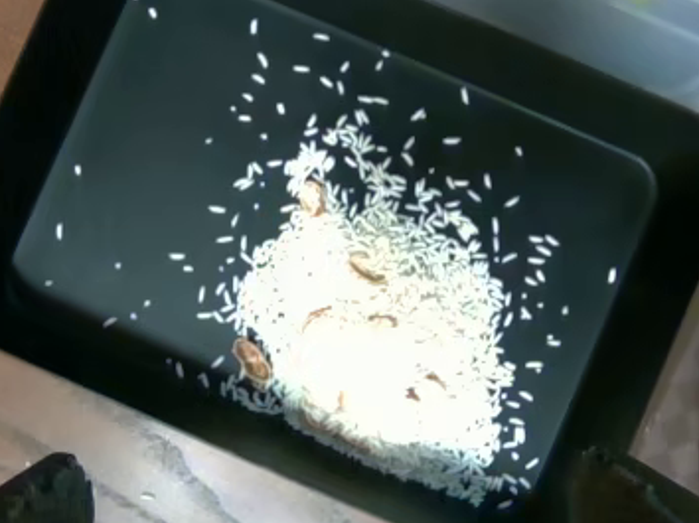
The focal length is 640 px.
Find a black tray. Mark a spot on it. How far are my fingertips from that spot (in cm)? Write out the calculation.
Where the fingertips would meet: at (318, 484), depth ≈ 9.5 cm
Black tray: at (111, 109), depth ≈ 28.3 cm
Forward = object depth - fingertip depth = 28.3 - 9.5 = 18.8 cm
Right of the fingertips ≈ -9.3 cm
Down from the fingertips ≈ -9.9 cm
Total distance = √(forward² + right² + down²) = √(18.8² + (-9.3)² + (-9.9)²) = 23.2 cm
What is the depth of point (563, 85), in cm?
25.8
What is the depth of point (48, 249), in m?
0.281
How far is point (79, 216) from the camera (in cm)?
28.1
